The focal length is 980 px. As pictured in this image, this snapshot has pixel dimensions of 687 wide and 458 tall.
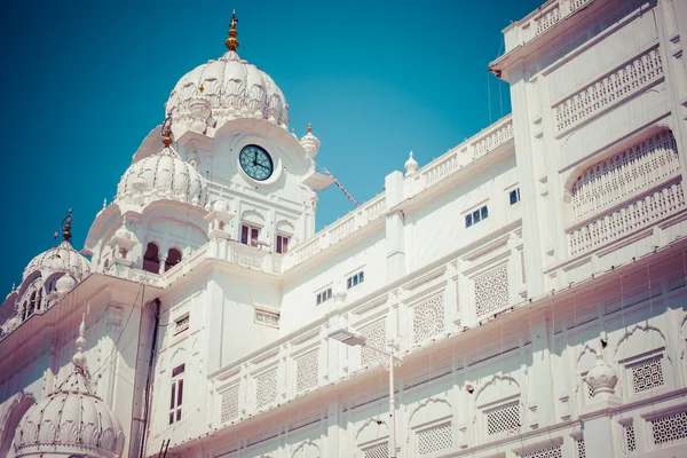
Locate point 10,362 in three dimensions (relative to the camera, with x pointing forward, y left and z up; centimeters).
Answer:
(3725, 1262, -506)

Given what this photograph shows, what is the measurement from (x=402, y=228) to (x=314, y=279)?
179 inches

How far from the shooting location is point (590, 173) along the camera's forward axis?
739 inches

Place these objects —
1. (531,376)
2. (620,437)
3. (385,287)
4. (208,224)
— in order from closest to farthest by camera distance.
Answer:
(620,437) → (531,376) → (385,287) → (208,224)

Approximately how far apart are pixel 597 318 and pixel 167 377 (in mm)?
16250

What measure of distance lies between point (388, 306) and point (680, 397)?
26.9 ft

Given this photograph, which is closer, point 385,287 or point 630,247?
point 630,247

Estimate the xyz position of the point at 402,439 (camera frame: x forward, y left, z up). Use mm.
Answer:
(20625, -1238, -4413)

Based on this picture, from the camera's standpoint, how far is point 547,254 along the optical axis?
1867 centimetres

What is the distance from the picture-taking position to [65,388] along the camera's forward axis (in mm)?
28156

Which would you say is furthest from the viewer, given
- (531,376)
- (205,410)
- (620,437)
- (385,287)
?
(205,410)

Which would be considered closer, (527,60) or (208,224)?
(527,60)

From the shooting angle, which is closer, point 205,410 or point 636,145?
point 636,145

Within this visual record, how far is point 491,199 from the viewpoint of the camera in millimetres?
23188

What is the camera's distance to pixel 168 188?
34375 millimetres

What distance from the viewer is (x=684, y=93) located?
17078mm

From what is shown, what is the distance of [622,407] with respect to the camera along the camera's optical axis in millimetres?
15430

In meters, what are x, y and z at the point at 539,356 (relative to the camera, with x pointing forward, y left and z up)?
(18.08, -3.61, -2.35)

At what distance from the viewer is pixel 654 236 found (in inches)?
662

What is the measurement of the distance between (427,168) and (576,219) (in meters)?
7.57

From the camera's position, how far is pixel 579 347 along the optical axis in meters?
17.5

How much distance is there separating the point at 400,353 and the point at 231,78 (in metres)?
20.8

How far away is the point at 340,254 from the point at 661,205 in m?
12.7
